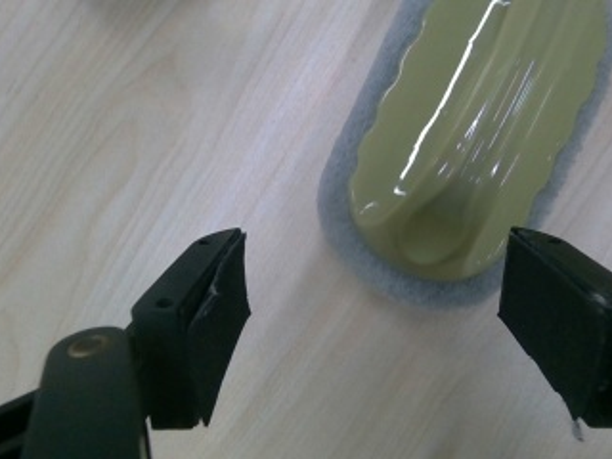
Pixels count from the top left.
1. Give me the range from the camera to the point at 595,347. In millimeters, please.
67
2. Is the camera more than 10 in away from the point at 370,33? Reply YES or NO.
NO
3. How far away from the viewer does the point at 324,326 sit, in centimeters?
17.1
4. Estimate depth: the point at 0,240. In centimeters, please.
17.8
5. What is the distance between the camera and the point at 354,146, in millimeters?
165
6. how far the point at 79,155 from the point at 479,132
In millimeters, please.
155
